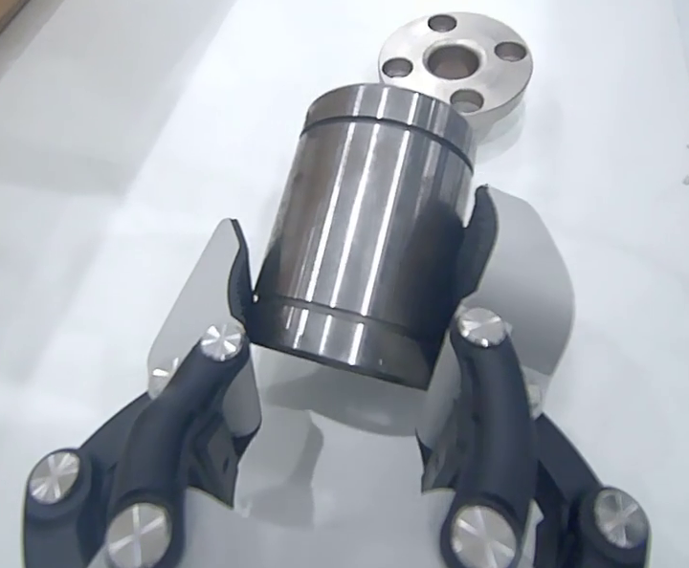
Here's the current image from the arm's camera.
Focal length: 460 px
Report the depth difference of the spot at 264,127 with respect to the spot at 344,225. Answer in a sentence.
The depth of the spot at 264,127 minus the depth of the spot at 344,225 comes out to 0.087 meters.
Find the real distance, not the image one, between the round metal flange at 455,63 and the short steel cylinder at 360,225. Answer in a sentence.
The real-world distance between the round metal flange at 455,63 and the short steel cylinder at 360,225 is approximately 0.105 meters.
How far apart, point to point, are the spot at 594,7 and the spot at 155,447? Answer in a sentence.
Measured in 3D, the distance from the spot at 594,7 to the spot at 155,447 is 0.247 meters.
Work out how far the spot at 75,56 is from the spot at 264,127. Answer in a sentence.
The actual distance between the spot at 75,56 and the spot at 264,127 is close to 0.126 meters.
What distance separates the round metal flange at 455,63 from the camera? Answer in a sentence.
Seen from the camera, the round metal flange at 455,63 lies at a depth of 0.169 meters.
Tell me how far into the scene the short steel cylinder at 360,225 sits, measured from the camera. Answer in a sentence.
From the viewpoint of this photo, the short steel cylinder at 360,225 is 0.104 meters away.
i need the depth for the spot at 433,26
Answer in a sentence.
The z-distance from the camera to the spot at 433,26 is 0.174 meters.
